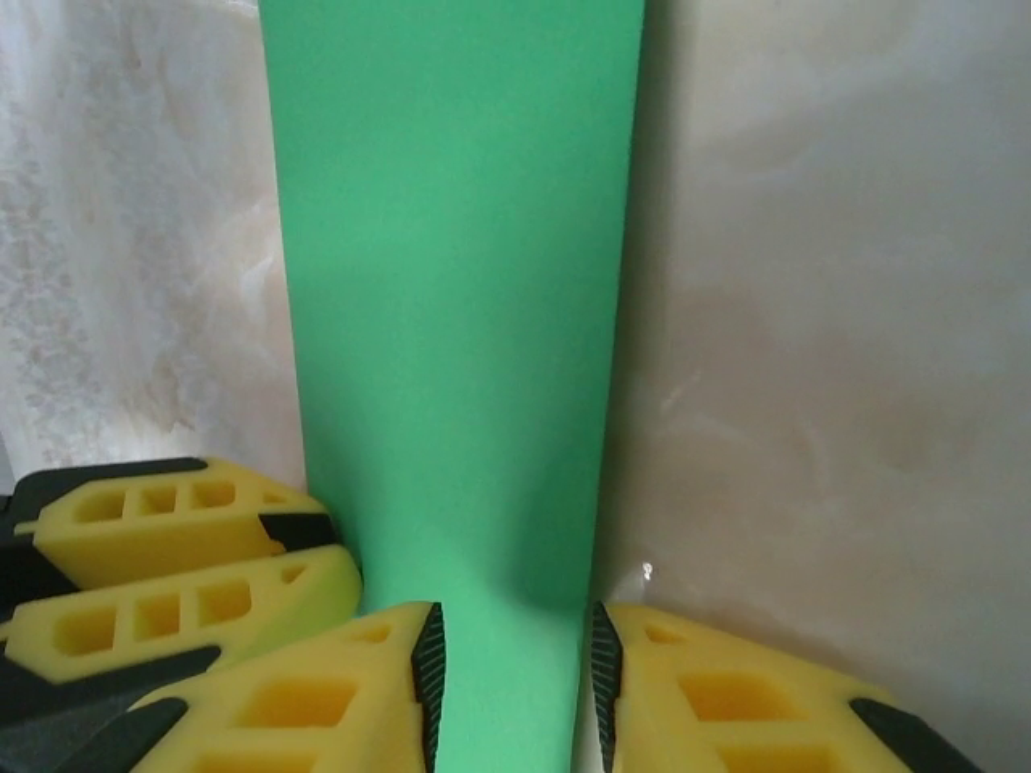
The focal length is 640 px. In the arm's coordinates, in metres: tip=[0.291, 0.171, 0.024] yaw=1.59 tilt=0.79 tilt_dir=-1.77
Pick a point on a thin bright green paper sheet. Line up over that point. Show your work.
Thin bright green paper sheet: at (453, 132)
Going straight down, the gripper lands at: (578, 594)
Offset right in the image ≈ -0.027 m
Offset up in the image ≈ 0.071 m
Image right, in the arm's axes = (cos(yaw), sin(yaw)) = (cos(1.59), sin(1.59)) = (-0.019, 1.000)
Image up, in the arm's axes = (-sin(yaw), cos(yaw)) = (-1.000, -0.019)
Move = offset right × image right + offset up × image up = -0.027 × (-0.019, 1.000) + 0.071 × (-1.000, -0.019) = (-0.070, -0.028) m
Target = tip + move = (0.291, 0.171) + (-0.070, -0.028) = (0.221, 0.143) m
Length of the move = √((-0.070)² + (-0.028)²) = 0.075 m
Already lined up (within 0.02 m)? 0.075 ≥ 0.02, so no
